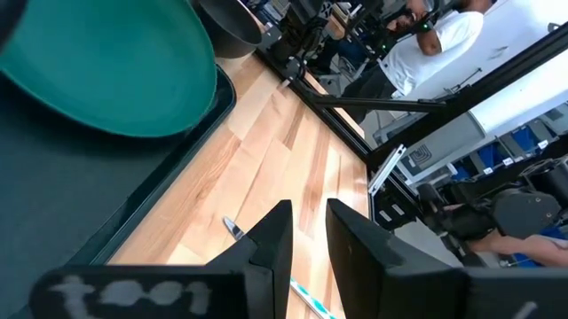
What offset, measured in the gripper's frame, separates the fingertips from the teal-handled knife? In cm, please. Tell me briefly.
I'd say 2.8 cm to the right, 24.7 cm down and 18.9 cm forward.

